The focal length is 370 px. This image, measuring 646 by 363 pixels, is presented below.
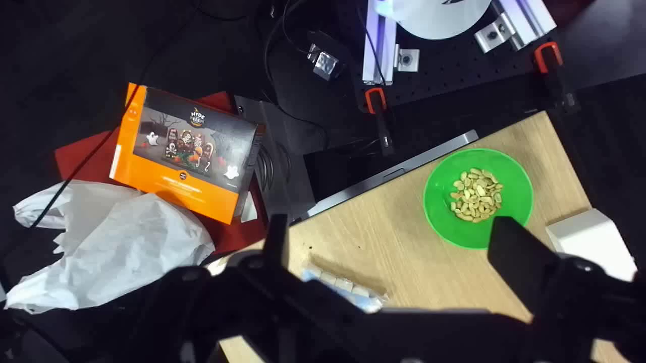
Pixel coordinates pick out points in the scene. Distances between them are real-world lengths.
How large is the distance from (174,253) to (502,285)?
66.9 centimetres

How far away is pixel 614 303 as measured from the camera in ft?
0.360

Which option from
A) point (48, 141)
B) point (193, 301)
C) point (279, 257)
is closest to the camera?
point (193, 301)

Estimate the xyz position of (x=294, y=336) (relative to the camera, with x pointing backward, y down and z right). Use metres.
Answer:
(-0.095, 0.039, -0.007)

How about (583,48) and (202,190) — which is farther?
(202,190)

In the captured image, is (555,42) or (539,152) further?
(539,152)

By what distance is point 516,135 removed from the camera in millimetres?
609

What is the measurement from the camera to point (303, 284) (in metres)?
0.097

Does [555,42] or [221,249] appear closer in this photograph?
[555,42]

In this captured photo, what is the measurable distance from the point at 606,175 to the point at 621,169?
46 mm

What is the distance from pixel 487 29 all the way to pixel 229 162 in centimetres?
59.0

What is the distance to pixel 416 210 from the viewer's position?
0.655 metres

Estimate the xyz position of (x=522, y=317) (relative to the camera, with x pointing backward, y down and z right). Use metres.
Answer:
(-0.641, 0.232, 0.346)

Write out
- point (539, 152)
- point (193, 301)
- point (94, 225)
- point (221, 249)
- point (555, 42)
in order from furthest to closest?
1. point (221, 249)
2. point (94, 225)
3. point (539, 152)
4. point (555, 42)
5. point (193, 301)

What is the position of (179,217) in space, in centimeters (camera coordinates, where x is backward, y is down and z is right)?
(-86.2, 7.8, -33.3)

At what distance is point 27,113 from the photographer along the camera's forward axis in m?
1.718

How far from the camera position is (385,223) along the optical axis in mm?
668

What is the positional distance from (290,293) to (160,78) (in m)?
1.691

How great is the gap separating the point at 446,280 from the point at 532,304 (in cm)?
56.3

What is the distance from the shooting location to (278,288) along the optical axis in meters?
0.098

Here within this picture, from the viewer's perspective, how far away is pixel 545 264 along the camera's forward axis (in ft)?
0.408

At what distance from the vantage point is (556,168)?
1.978ft

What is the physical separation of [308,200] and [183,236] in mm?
545
